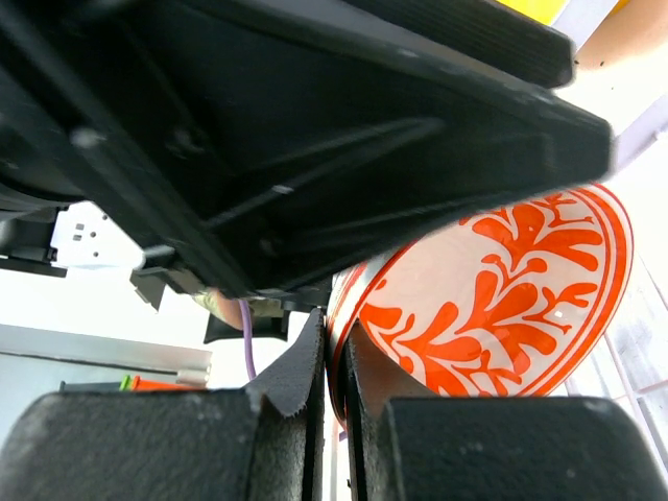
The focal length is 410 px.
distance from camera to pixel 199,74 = 3 inches
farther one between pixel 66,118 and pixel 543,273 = pixel 543,273
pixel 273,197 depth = 3 inches
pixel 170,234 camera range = 3 inches
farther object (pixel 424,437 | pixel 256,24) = pixel 256,24
